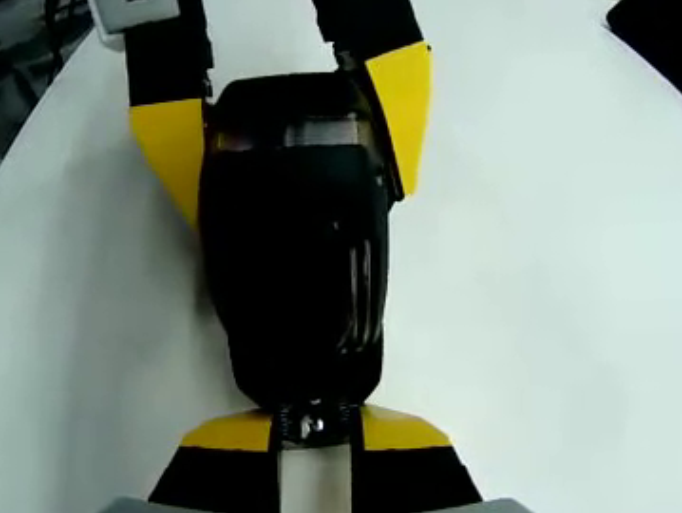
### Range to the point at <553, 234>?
172 mm

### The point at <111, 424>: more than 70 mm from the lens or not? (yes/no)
yes

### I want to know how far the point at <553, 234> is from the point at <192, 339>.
164 mm

